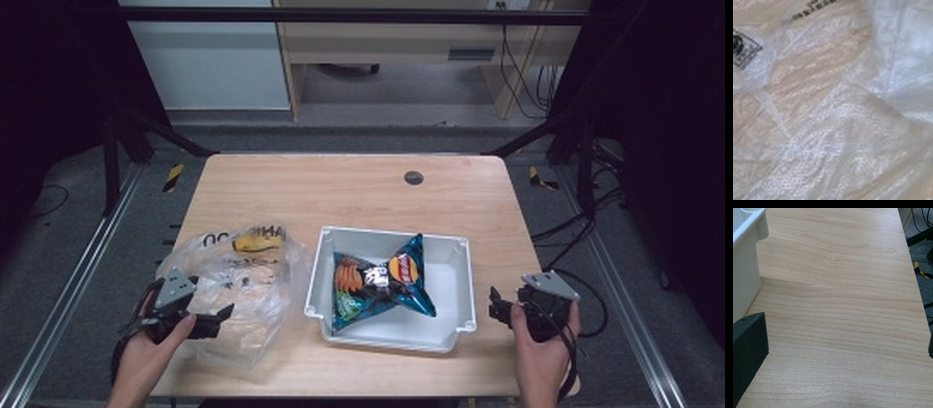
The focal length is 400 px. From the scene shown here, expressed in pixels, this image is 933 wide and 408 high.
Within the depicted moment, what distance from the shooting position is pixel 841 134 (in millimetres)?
169

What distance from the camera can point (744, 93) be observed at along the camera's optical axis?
0.172 meters

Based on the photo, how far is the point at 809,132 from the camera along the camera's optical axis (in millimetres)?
168

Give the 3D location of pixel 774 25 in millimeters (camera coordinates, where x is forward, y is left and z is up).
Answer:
(191, 27, 36)

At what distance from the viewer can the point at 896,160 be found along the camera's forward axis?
0.166 metres

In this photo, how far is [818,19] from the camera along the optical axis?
19.6cm

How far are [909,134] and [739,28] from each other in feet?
0.286

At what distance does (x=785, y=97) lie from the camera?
0.570 feet

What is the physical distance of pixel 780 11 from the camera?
0.640ft

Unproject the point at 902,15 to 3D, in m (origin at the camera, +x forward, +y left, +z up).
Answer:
(0.191, -0.029, 0.038)

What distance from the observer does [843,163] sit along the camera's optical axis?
163mm

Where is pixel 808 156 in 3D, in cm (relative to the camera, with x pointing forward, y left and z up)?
(16.3, 1.0, -2.2)

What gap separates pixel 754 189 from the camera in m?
0.153
